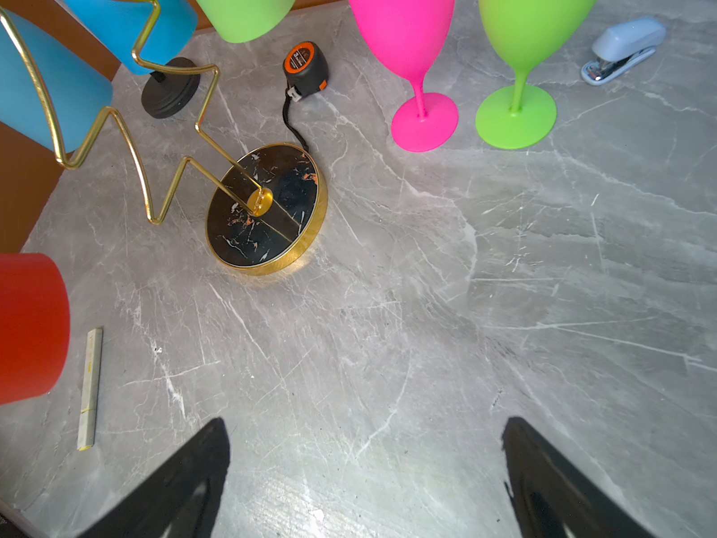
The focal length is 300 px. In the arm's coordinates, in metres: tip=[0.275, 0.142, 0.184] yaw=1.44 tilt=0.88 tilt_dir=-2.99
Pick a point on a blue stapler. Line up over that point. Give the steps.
Blue stapler: at (628, 41)
Where the gripper would land: (434, 408)
Error right in the picture ≈ 0.188 m
Error up in the picture ≈ 0.275 m
Picture right, in the arm's axes = (cos(yaw), sin(yaw)) = (cos(1.44), sin(1.44)) = (0.130, 0.991)
Picture up, in the arm's axes = (-sin(yaw), cos(yaw)) = (-0.991, 0.130)
Move = error right · picture right + error up · picture up = 0.188 · (0.130, 0.991) + 0.275 · (-0.991, 0.130) = (-0.248, 0.222) m
Target = tip + move = (0.275, 0.142) + (-0.248, 0.222) = (0.027, 0.364) m
Distance to move = √((-0.248)² + 0.222²) = 0.333 m
Lined up to begin with (within 0.02 m)? 0.333 ≥ 0.02, so no
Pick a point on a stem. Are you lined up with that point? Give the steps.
Stem: at (515, 109)
Where the gripper would land: (434, 408)
Error right in the picture ≈ 0.098 m
Error up in the picture ≈ 0.254 m
Picture right, in the arm's axes = (cos(yaw), sin(yaw)) = (cos(1.44), sin(1.44)) = (0.130, 0.991)
Picture up, in the arm's axes = (-sin(yaw), cos(yaw)) = (-0.991, 0.130)
Move = error right · picture right + error up · picture up = 0.098 · (0.130, 0.991) + 0.254 · (-0.991, 0.130) = (-0.239, 0.130) m
Target = tip + move = (0.275, 0.142) + (-0.239, 0.130) = (0.036, 0.272) m
Distance to move = √((-0.239)² + 0.130²) = 0.272 m
Lined up (within 0.02 m)? 0.272 ≥ 0.02, so no
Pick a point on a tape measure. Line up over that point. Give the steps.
Tape measure: at (306, 66)
Where the gripper would land: (434, 408)
Error right in the picture ≈ -0.128 m
Error up in the picture ≈ 0.363 m
Picture right, in the arm's axes = (cos(yaw), sin(yaw)) = (cos(1.44), sin(1.44)) = (0.130, 0.991)
Picture up, in the arm's axes = (-sin(yaw), cos(yaw)) = (-0.991, 0.130)
Move = error right · picture right + error up · picture up = -0.128 · (0.130, 0.991) + 0.363 · (-0.991, 0.130) = (-0.376, -0.080) m
Target = tip + move = (0.275, 0.142) + (-0.376, -0.080) = (-0.101, 0.062) m
Distance to move = √((-0.376)² + (-0.080)²) = 0.384 m
Lined up to begin with (within 0.02 m)? 0.384 ≥ 0.02, so no
